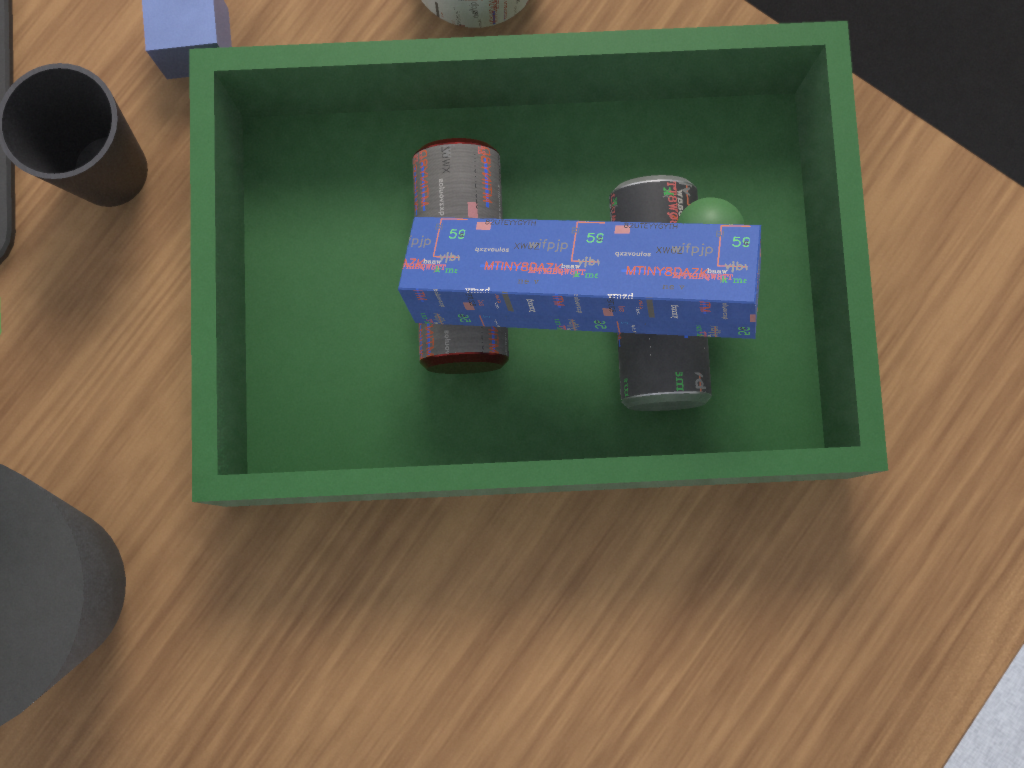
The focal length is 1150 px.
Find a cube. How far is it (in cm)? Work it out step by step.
Location: (183, 31)
Edges: (145, 40), (230, 33)
Apparent size = √((230 - 145)² + (40 - 33)²) = 85 px
Actual size ≈ 5.4 cm
Depth = focal length · actual size / apparent size = 1150 · 5.4 / 85 = 73.1 cm
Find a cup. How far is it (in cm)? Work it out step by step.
Location: (71, 133)
Edges: (53, 184), (101, 80)
Apparent size = √((101 - 53)² + (184 - 80)²) = 115 px
Actual size ≈ 6.7 cm
Depth = focal length · actual size / apparent size = 1150 · 6.7 / 115 = 67.0 cm
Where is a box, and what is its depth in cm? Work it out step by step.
Location: (584, 275)
Edges: (403, 266), (758, 282)
Apparent size = √((758 - 403)² + (282 - 266)²) = 355 px
Actual size ≈ 18.8 cm
Depth = focal length · actual size / apparent size = 1150 · 18.8 / 355 = 60.9 cm
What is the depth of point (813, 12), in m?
1.310
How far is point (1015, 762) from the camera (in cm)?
156.7
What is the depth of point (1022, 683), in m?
1.581
